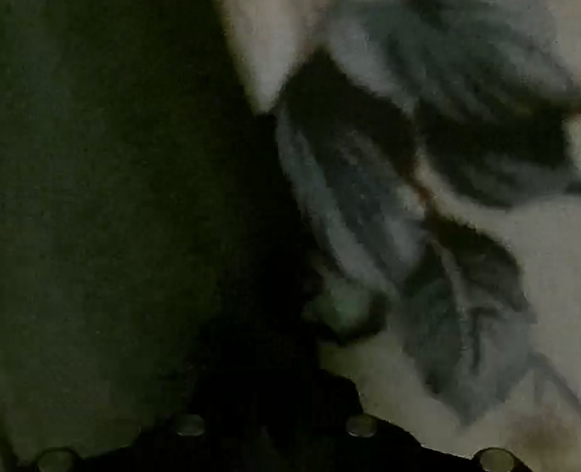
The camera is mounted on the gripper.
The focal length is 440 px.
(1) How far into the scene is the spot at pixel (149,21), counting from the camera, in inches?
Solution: Approximately 4 in.
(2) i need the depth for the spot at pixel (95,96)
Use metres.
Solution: Approximately 0.12 m.
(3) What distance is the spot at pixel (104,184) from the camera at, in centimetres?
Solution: Approximately 12 cm.
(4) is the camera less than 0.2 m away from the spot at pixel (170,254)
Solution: Yes.
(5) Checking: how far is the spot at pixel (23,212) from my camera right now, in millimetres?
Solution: Approximately 135 mm.
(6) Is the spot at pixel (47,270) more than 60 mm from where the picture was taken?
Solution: Yes.
